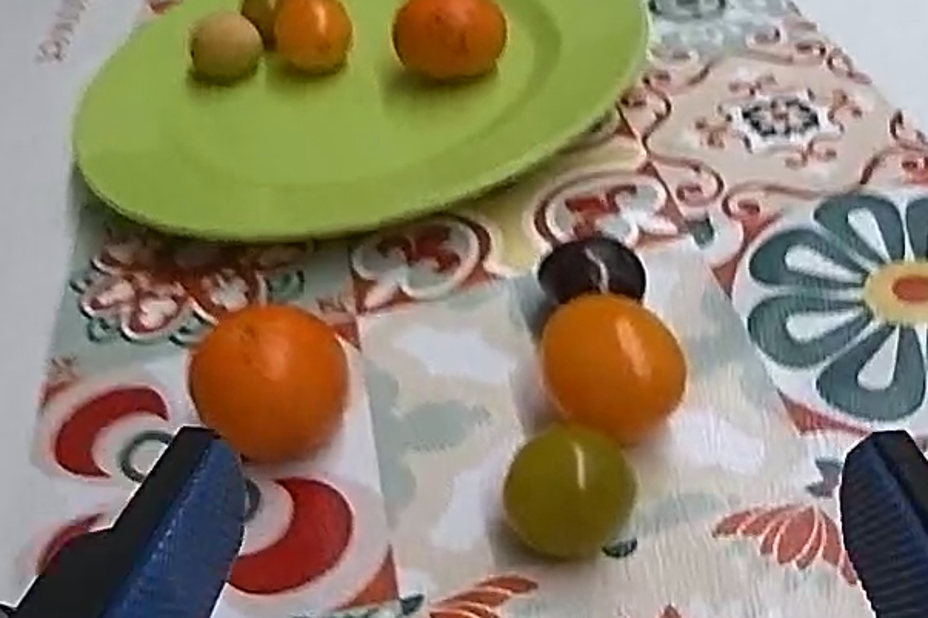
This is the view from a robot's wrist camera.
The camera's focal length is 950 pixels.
Looking at this photo, what's the depth of the green fruit at (565, 491)? Answer: 0.184 m
For a two-finger grasp, how wide is the green fruit at (565, 491)? Answer: 0.027 m
So how far away from us is the green plate at (368, 143) in this picture? Answer: 0.317 m
